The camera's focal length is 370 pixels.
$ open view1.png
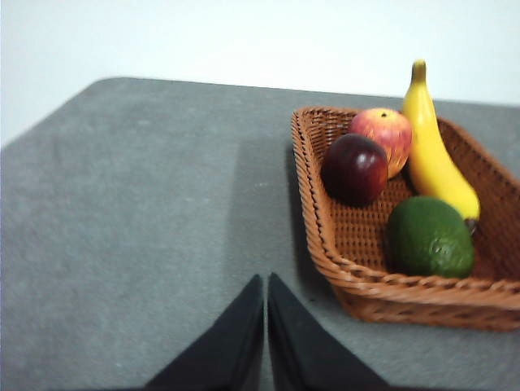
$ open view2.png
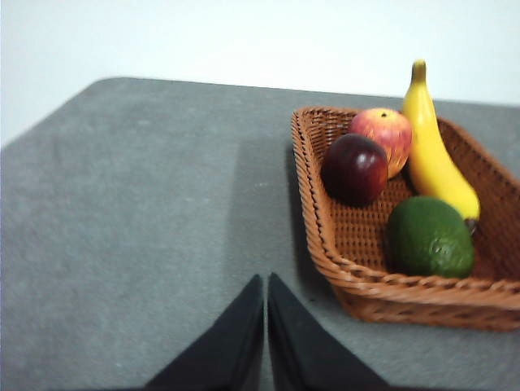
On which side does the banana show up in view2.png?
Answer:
Right
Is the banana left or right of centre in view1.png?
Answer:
Right
